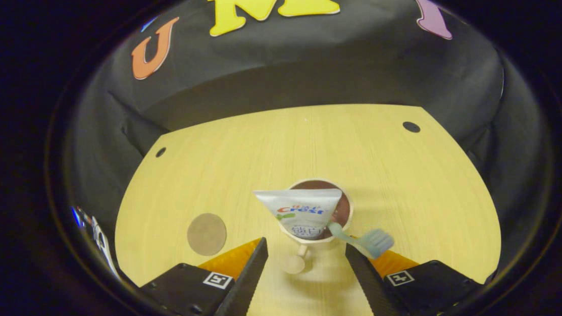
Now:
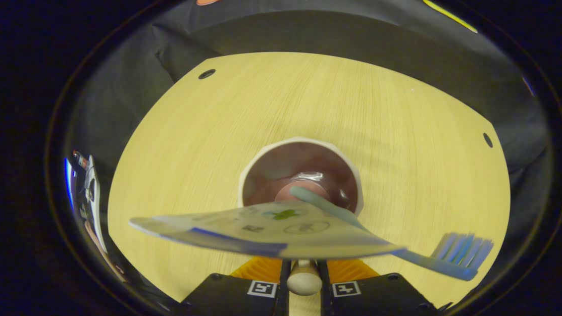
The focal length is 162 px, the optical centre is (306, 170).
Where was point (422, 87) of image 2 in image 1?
[320, 109]
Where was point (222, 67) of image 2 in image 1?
[171, 144]
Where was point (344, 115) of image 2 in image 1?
[235, 166]
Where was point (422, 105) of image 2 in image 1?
[311, 129]
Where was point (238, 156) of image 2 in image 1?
[181, 208]
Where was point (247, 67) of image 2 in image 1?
[186, 143]
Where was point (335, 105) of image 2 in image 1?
[231, 161]
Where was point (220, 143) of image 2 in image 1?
[173, 202]
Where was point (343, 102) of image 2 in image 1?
[237, 156]
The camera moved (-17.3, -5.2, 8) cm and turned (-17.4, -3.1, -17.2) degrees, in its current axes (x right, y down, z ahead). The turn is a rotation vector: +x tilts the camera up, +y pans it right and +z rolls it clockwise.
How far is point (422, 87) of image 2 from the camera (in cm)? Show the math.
In image 1: (320, 109)
Lens distortion: too large to triangulate
Depth ≈ 29.2 cm
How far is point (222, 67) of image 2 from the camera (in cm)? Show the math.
In image 1: (171, 144)
Lens distortion: too large to triangulate
Depth ≈ 31.2 cm
